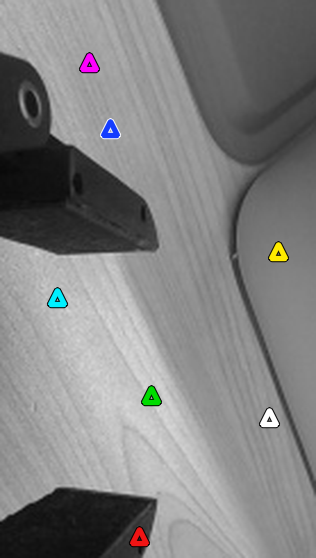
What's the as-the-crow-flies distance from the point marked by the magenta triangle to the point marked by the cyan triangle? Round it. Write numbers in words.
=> six centimetres
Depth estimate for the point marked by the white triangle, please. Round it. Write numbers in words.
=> twenty centimetres
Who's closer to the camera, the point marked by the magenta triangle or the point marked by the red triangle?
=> the point marked by the red triangle
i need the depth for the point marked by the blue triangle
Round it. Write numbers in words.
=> fourteen centimetres
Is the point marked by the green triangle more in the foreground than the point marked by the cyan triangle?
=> no
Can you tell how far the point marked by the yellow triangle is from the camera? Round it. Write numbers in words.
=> sixteen centimetres
